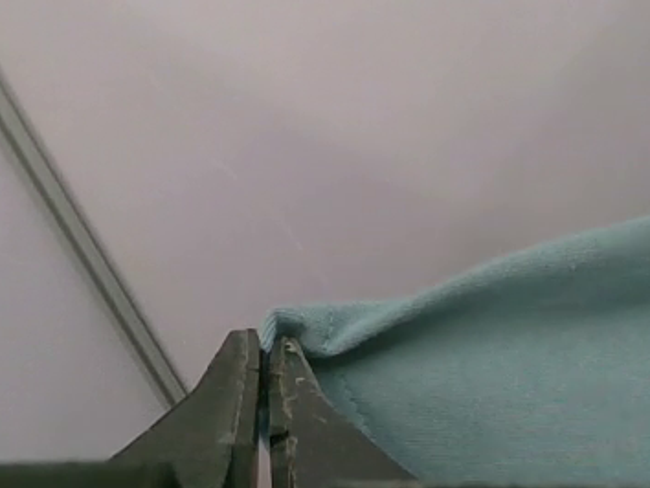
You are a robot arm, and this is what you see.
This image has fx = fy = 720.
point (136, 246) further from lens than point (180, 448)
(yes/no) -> Yes.
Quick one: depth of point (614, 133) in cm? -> 77.2 centimeters.
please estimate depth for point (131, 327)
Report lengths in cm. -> 81.2 centimeters.
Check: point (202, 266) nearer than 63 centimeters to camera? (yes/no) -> No.
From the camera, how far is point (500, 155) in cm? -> 77.3 centimeters.
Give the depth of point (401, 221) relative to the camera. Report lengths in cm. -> 80.0 centimeters.
